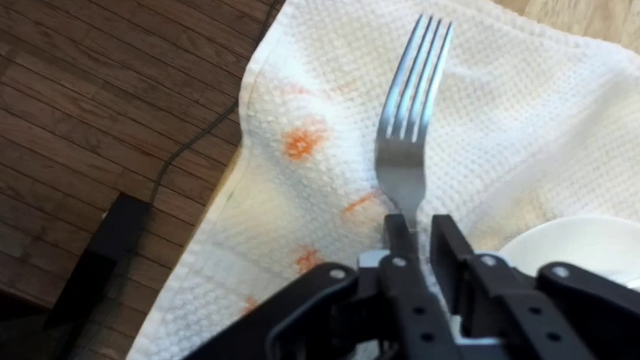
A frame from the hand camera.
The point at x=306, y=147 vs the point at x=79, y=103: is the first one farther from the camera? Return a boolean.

False

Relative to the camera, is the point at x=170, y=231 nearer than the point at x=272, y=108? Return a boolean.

False

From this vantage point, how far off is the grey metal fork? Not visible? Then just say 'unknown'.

Roughly 20.6 centimeters.

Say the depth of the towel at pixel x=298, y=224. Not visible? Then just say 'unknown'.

The depth is 21.4 centimeters.

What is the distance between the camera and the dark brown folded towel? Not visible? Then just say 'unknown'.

unknown

